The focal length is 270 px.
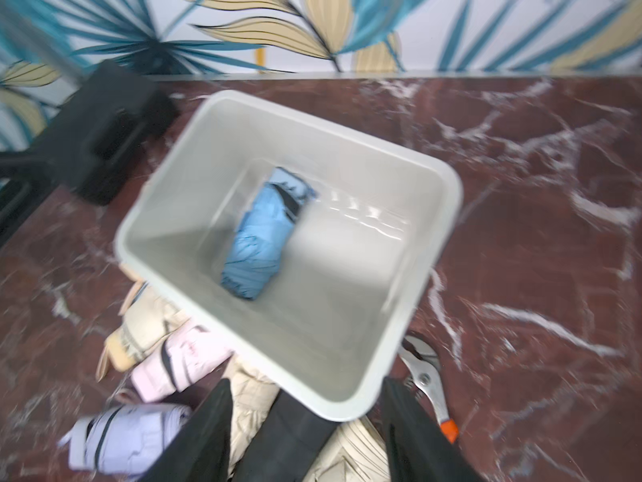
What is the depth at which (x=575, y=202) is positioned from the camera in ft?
1.15

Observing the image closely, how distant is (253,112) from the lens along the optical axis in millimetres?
305

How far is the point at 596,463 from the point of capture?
0.916ft

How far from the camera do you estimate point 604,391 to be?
0.29m

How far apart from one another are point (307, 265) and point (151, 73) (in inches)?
22.77

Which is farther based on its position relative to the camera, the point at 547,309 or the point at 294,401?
the point at 547,309

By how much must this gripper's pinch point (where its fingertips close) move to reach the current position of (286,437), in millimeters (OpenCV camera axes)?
(-33, 144, 191)

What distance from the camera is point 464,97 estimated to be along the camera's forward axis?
421 mm

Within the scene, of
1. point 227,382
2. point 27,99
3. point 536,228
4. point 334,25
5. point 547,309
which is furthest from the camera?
point 27,99

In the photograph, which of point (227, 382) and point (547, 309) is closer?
point (227, 382)

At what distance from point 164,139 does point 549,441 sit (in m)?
0.69

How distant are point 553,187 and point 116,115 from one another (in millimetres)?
687

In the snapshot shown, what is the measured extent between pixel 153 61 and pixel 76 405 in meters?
0.62

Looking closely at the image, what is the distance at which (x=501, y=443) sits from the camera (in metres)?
0.29

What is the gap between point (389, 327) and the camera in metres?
0.21

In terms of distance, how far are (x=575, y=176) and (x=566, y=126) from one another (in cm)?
7.1

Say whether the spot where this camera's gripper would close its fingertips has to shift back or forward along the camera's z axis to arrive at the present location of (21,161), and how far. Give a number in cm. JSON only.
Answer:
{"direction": "forward", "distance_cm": 4.0}

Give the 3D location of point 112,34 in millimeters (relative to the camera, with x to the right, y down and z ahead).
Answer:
(-427, -392, 523)

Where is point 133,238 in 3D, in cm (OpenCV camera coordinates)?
(-20.4, -0.2, 28.1)

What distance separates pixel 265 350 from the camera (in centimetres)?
22.2

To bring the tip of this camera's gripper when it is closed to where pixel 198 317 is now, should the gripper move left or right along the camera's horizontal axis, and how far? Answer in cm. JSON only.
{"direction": "left", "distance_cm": 10.4}

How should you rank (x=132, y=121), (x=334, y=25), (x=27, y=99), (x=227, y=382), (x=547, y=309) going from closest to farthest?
1. (x=227, y=382)
2. (x=547, y=309)
3. (x=334, y=25)
4. (x=132, y=121)
5. (x=27, y=99)

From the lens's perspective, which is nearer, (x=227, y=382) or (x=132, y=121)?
(x=227, y=382)

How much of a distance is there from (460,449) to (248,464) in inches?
8.92

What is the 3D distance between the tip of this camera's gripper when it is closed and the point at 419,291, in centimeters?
14.0

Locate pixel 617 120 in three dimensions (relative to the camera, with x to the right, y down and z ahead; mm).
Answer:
(386, -147, 372)

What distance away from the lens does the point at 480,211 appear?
1.205ft
